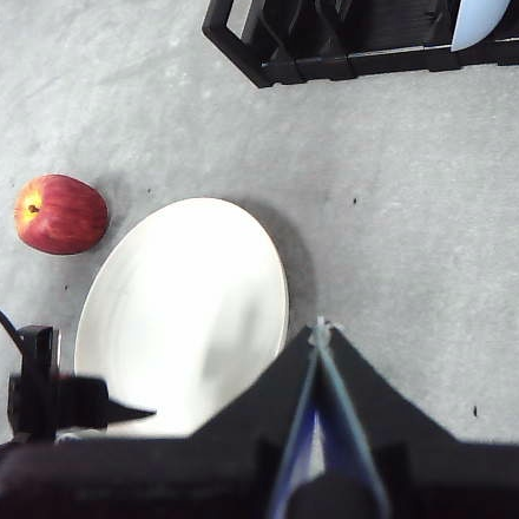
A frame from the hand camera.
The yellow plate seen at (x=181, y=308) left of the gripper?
Yep.
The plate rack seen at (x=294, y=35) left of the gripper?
Yep.
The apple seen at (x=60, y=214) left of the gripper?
Yep.
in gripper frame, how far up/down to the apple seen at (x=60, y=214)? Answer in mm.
Down: 78 mm.
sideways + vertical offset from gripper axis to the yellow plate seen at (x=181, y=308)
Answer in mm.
Left: 117 mm, down: 141 mm.
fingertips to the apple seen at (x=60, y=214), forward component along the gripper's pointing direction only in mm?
Roughly 322 mm.
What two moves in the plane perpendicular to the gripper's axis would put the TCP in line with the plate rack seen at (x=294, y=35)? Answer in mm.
Left: 25 mm, up: 66 mm.
